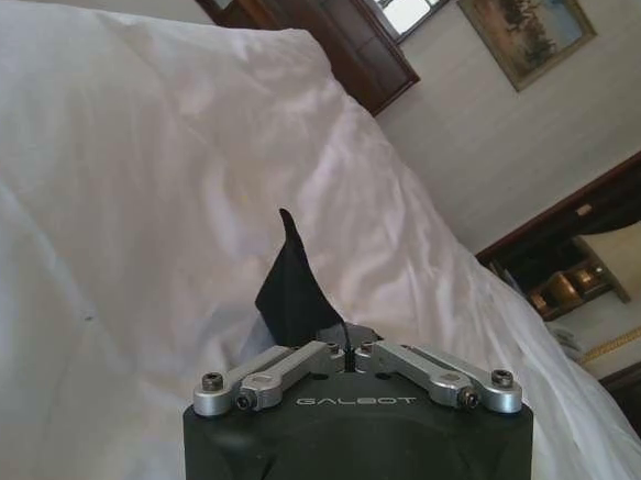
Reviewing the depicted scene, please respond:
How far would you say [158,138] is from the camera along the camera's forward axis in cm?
28.3

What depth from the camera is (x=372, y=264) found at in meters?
0.57

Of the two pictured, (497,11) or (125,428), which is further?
(497,11)

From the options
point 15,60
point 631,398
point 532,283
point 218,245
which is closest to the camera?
point 15,60

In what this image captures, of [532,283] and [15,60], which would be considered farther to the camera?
[532,283]

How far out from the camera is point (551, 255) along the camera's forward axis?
3.39 metres

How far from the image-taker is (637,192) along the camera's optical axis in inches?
122.81

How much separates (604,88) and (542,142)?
0.53 m

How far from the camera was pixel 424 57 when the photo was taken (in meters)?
3.12

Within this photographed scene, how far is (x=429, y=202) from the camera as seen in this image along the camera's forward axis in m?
1.46

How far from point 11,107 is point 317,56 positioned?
1155mm

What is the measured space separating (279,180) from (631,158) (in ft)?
12.04

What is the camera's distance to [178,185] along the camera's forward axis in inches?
11.27

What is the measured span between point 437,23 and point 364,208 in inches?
113.21

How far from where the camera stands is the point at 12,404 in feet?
0.46

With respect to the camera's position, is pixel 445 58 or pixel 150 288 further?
pixel 445 58

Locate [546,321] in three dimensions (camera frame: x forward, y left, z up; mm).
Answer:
(2448, -1283, -461)

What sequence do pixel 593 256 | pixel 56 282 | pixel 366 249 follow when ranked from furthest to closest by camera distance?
pixel 593 256 > pixel 366 249 > pixel 56 282

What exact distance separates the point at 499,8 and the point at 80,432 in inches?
137.79

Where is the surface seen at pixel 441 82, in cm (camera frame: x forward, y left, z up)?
(318.9, -89.5, 116.5)

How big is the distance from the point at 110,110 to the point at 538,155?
3.64 metres

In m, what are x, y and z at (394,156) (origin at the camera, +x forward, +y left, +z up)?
(1.382, -0.235, 0.267)

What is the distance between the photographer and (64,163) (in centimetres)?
19.8
